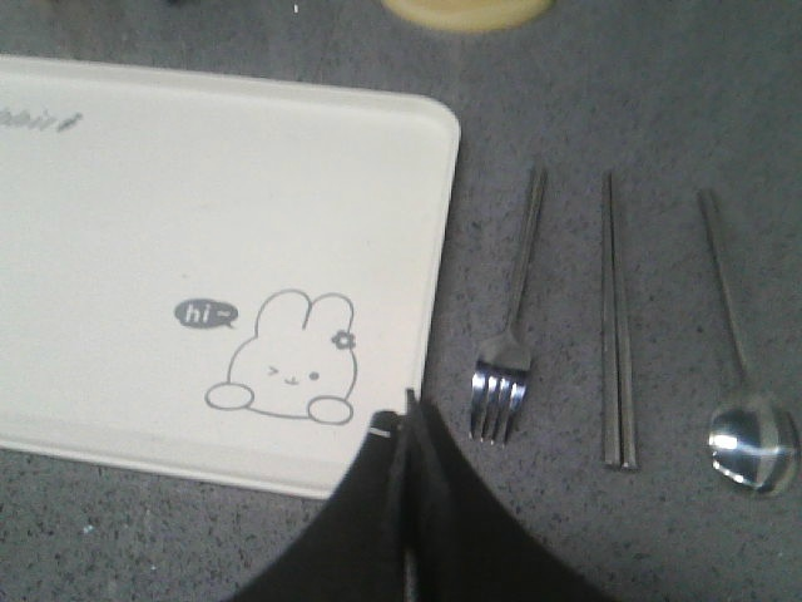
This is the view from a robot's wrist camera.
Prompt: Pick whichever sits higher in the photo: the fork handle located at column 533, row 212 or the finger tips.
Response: The fork handle located at column 533, row 212.

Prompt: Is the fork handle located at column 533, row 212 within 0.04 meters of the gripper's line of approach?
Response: Nope.

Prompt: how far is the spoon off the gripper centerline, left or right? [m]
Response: Right: 0.151 meters.

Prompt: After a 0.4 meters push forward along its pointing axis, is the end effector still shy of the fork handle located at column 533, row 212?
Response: Nope.

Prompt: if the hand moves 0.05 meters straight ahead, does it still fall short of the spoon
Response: Yep.

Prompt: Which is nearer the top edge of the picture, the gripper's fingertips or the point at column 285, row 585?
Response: The gripper's fingertips.

